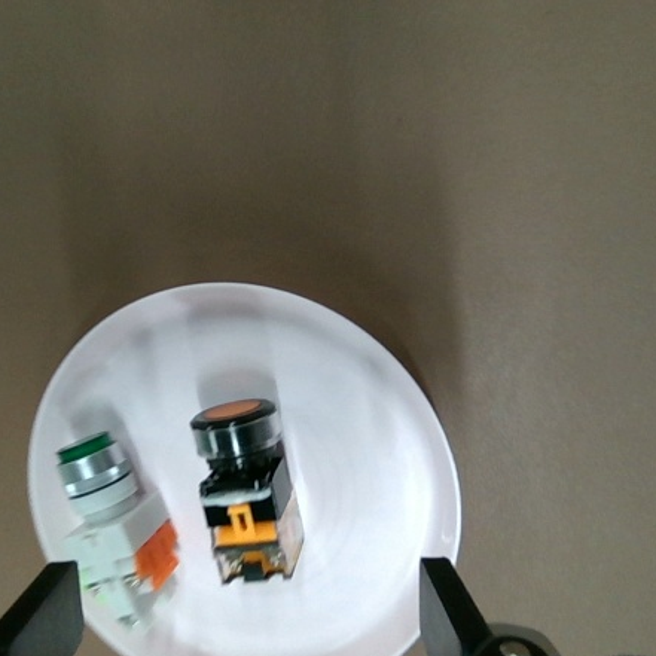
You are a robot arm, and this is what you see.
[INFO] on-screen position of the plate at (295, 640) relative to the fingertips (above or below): below
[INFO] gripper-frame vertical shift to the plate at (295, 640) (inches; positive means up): -3.0
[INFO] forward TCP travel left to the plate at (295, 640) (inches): 3.3
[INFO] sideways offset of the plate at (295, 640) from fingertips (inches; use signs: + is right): 0.6
